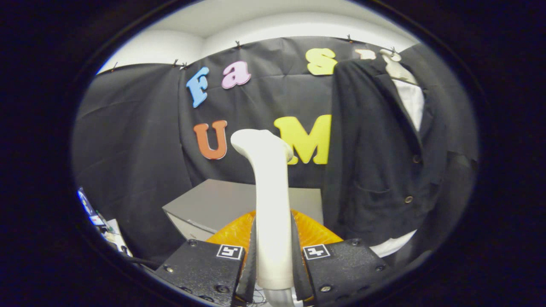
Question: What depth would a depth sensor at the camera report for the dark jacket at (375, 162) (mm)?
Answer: 243

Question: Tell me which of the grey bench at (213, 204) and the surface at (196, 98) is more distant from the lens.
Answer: surface at (196, 98)

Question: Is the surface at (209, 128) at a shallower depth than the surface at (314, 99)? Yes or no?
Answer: no

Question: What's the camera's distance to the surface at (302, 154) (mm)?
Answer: 760

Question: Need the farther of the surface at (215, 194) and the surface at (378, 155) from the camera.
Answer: surface at (215, 194)

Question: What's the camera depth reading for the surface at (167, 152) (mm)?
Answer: 774

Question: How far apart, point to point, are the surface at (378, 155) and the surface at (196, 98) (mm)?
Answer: 1100

